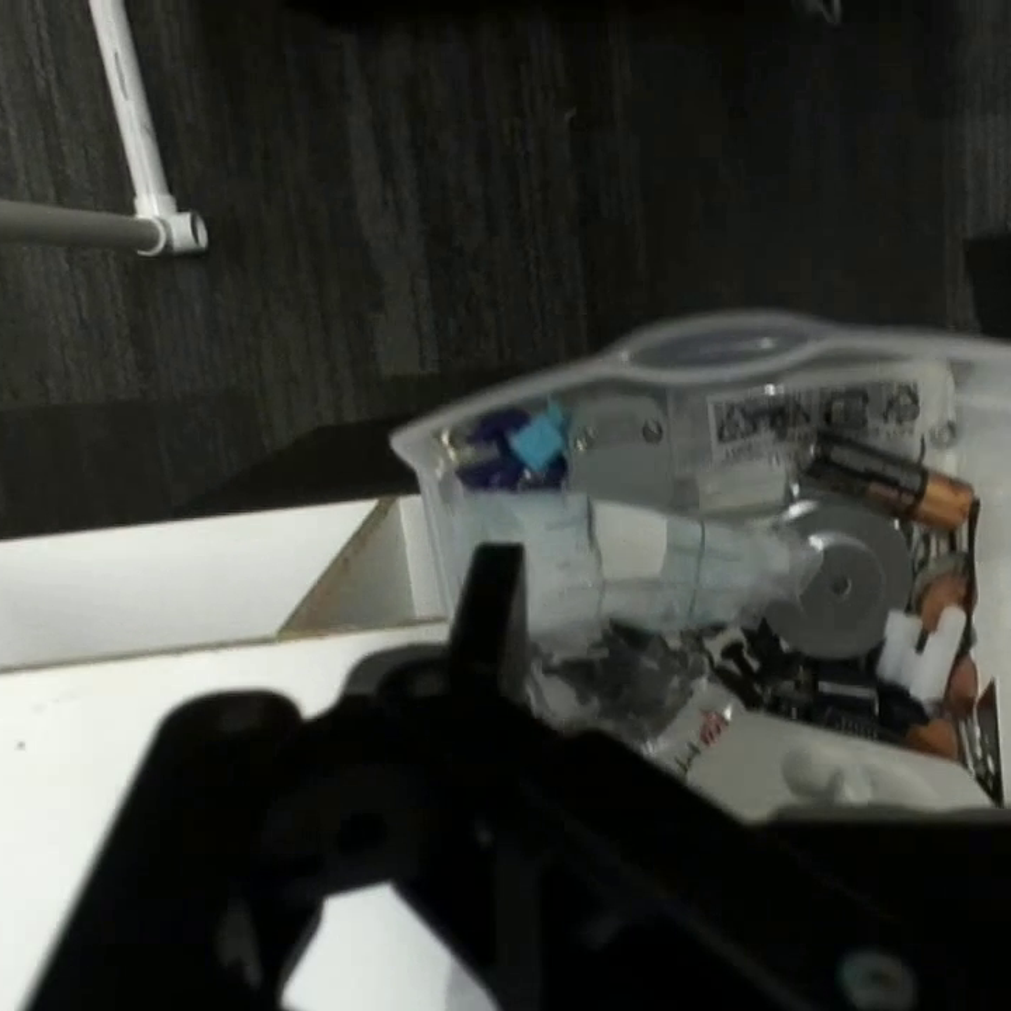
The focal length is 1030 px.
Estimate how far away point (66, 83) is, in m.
1.10
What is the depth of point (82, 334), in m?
1.15
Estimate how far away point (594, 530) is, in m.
0.25
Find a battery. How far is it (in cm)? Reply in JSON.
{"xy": [912, 493], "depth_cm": 28.7}
